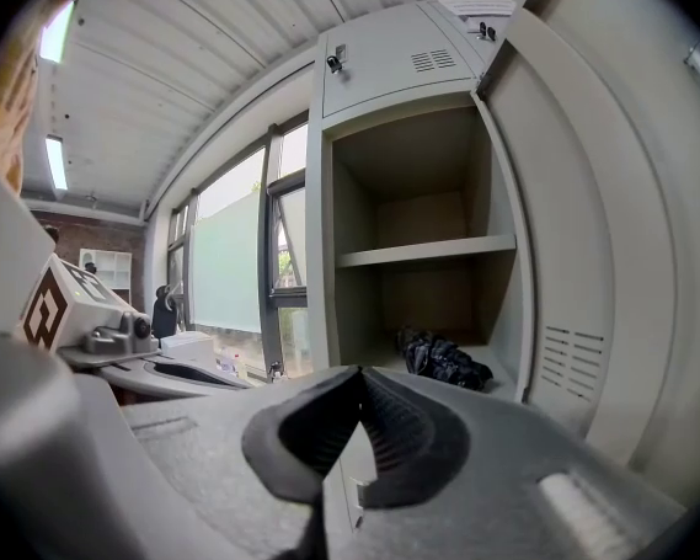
Query: Of the dark folded umbrella at <444, 361> and the point at <369, 209>, which sits deeper in the scene?
A: the point at <369, 209>
B: the dark folded umbrella at <444, 361>
Result: A
Query: Which is further off, the point at <383, 232> or the point at <260, 129>?
A: the point at <383, 232>
B: the point at <260, 129>
Result: B
Query: How far away from the viewer does the point at <409, 175> sit?
A: 201.8 centimeters
B: 20.6 centimeters
C: 94.3 centimeters
D: 44.1 centimeters
Result: D
Query: Find how much deeper the point at <213, 227> is than the point at <297, 155> in this image.
A: 23.0 centimeters
B: 48.2 centimeters
Result: B
Query: What's the camera's distance to the point at <331, 358>?
A: 15.9 centimeters
B: 9.8 centimeters
C: 41.8 centimeters
D: 25.8 centimeters
Result: D
